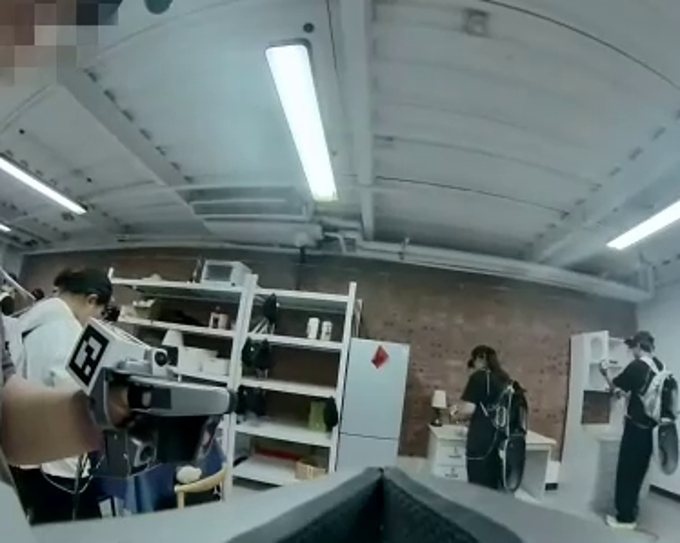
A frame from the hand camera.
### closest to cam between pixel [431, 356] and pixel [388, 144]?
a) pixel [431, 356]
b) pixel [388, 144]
b)

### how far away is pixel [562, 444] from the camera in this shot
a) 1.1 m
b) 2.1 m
b)

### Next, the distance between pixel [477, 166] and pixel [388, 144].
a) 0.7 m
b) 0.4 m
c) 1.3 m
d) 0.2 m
a)

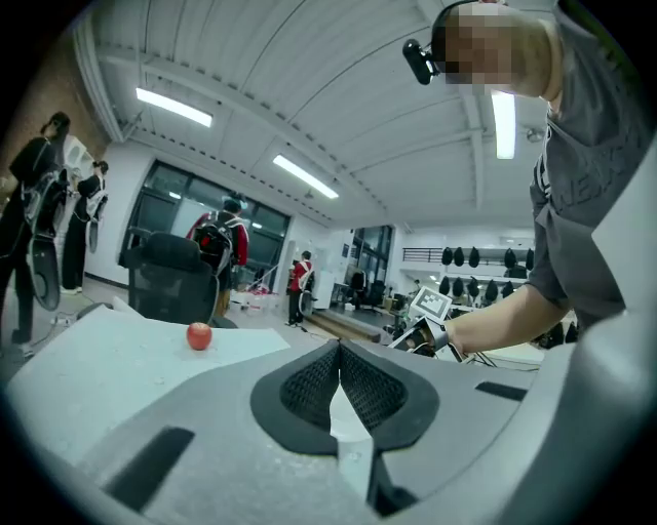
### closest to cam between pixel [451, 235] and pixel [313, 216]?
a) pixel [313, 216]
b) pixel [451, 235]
a)

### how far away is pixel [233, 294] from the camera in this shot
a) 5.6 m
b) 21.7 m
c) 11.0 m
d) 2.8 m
d)

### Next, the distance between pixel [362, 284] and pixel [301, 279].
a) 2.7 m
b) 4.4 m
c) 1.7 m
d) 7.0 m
a)

